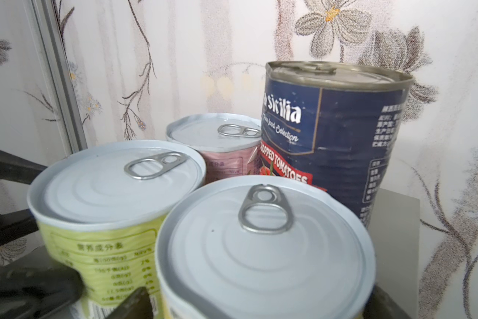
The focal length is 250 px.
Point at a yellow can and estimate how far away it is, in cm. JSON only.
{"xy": [264, 254], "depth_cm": 8.3}
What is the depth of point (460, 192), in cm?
31.3
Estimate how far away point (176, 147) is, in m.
0.15
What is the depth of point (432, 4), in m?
0.27
